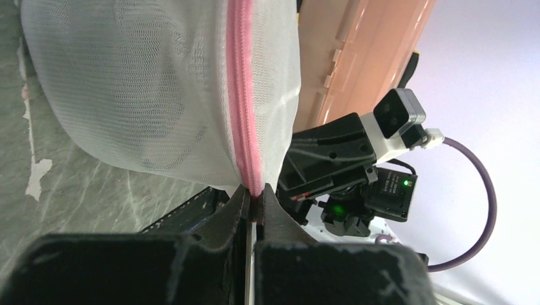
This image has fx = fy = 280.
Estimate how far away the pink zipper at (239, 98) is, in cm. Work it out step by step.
Physical size ≈ 1.0 cm
Edge pixels: (228, 99), (253, 98)
Size in the image = √((253 - 228)² + (99 - 98)²) = 25 px
Distance from the camera = focal length × physical size / size in the image = 280 × 1.0 / 25 = 11.2 cm
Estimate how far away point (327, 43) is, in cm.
47.7
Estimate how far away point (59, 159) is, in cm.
20.4
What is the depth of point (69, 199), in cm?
22.6
